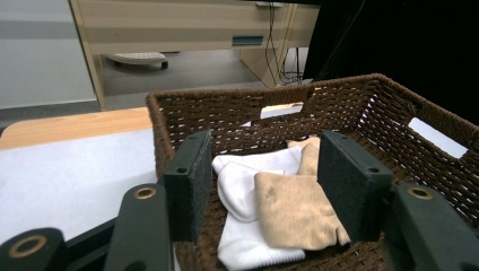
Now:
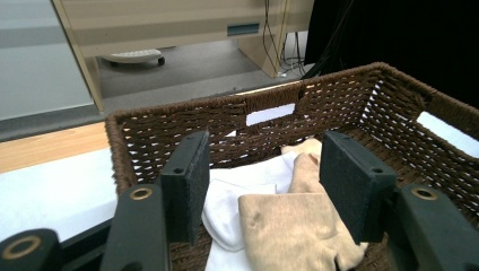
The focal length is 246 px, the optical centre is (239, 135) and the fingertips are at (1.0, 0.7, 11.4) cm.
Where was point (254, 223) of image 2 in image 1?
[268, 196]
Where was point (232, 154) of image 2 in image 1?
[245, 143]
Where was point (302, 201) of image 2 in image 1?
[308, 183]
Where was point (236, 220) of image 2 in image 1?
[250, 196]
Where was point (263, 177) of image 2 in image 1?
[273, 165]
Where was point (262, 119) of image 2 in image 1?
[274, 113]
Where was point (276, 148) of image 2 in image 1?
[282, 143]
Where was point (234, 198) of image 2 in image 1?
[249, 177]
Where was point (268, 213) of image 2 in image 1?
[279, 190]
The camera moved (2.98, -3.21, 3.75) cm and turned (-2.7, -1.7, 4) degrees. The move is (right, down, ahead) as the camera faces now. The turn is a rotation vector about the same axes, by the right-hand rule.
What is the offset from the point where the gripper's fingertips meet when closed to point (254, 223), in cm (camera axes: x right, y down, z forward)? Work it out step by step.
Same point in image 1: (268, 196)
Lens distortion: small
Corrected for the turn = (268, 196) rotated by (2.7, 1.7, -4) degrees = (279, 182)
Shift in y = 182 - 223 = -41 px
Pixels from centre = 182 - 135 = 47 px
Depth = (focal length · move down - pixels from centre · move ahead) / shift = (246 · (-3.21) - 47 · 3.75) / (-41) = (-789.66 - 176.25) / (-41) = -965.91 / (-41) = 23.6 cm
Right of the camera = (x - centre x) · depth / focal length = (254 - 239) · 23.6 / 246 = 1.4 cm
Down from the camera = (y - centre y) · depth / focal length = (223 - 135) · 23.6 / 246 = 8.4 cm
Offset = (right, down, depth) - fingertips = (1.4, 8.4, 23.6) - (1.0, 0.7, 11.4) = (0.4, 7.7, 12.2) cm
Is that point where the fingertips would close? no
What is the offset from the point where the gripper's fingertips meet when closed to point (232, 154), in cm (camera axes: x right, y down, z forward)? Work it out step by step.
Same point in image 1: (245, 143)
Lens distortion: small
Corrected for the turn = (245, 143) rotated by (2.7, 1.7, -4) degrees = (252, 131)
Shift in y = 131 - 154 = -23 px
Pixels from centre = 131 - 135 = -4 px
Depth = (focal length · move down - pixels from centre · move ahead) / shift = (246 · (-3.21) - (-4) · 3.75) / (-23) = (-789.66 - (-15)) / (-23) = -774.66 / (-23) = 33.7 cm
Right of the camera ≈ -1.1 cm
Down from the camera ≈ 2.5 cm
Offset = (right, down, depth) - fingertips = (-1.1, 2.5, 33.7) - (1.0, 0.7, 11.4) = (-2.1, 1.8, 22.3) cm
Is that point where the fingertips would close? no
